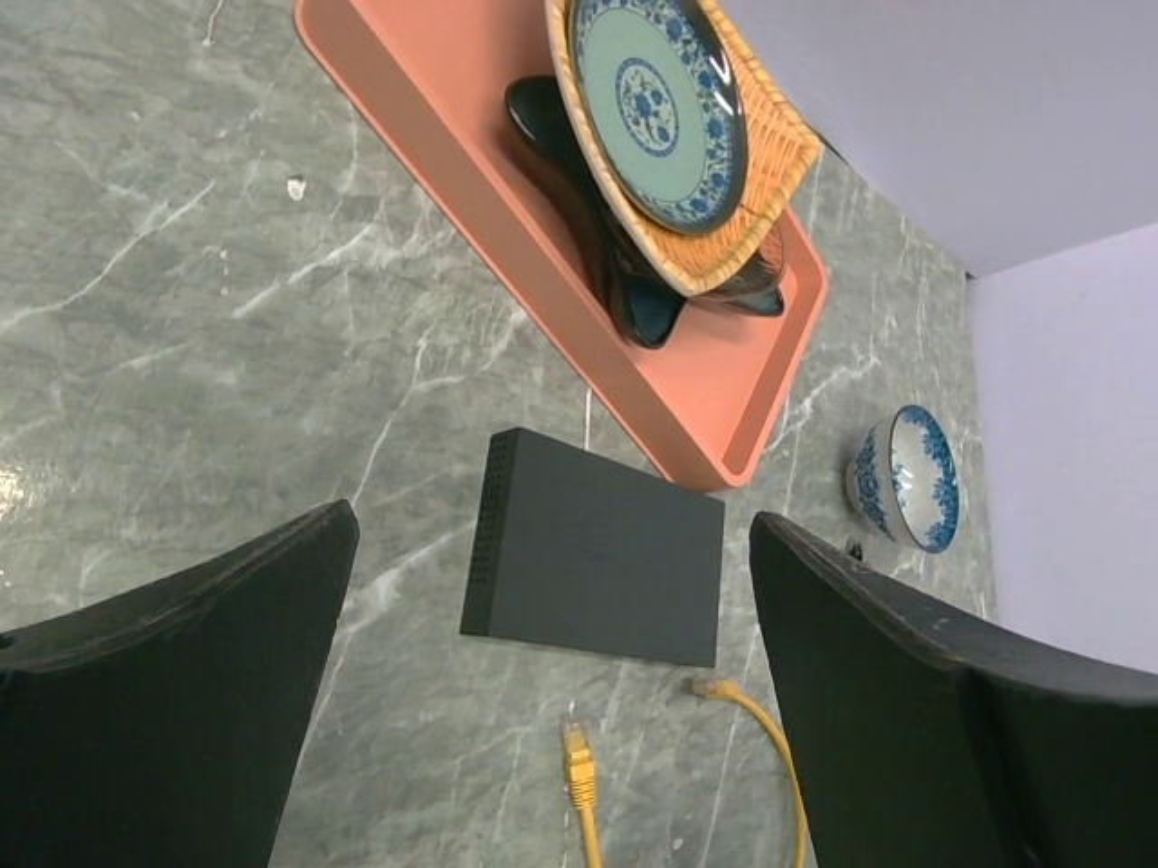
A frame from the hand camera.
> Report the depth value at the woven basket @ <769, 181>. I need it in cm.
Roughly 44.1 cm.
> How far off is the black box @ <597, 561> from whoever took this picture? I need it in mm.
The black box @ <597, 561> sits about 363 mm away.
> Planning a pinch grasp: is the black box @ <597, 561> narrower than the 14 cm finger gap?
yes
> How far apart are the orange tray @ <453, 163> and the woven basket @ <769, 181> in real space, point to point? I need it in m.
About 0.208 m, straight-line.
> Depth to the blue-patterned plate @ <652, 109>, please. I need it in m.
The blue-patterned plate @ <652, 109> sits about 0.394 m away.
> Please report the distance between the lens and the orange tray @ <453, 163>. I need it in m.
The orange tray @ <453, 163> sits about 0.343 m away.
